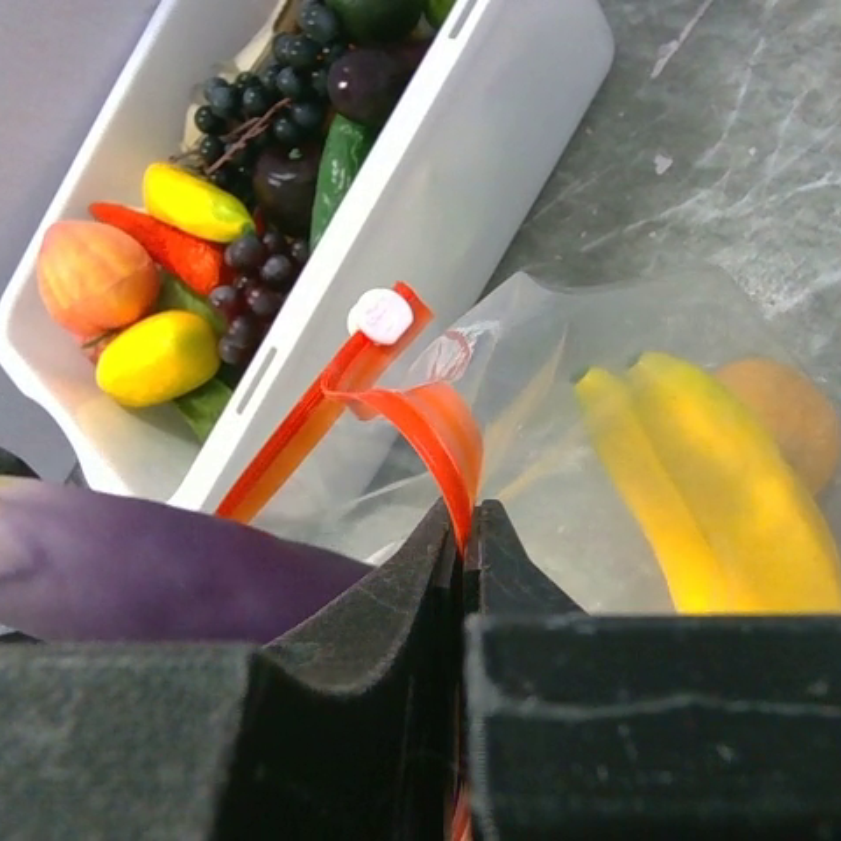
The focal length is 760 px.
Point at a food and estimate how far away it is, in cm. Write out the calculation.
Pixel: (95, 267)
Edge pixels: (97, 223), (97, 335)
Apparent size = 335 - 223 = 112 px
Real size ≈ 7.3 cm
Depth = focal length * real size / apparent size = 760 * 7.3 / 112 = 49.5 cm
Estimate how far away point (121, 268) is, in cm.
49.3
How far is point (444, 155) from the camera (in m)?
0.39
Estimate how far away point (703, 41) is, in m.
0.46
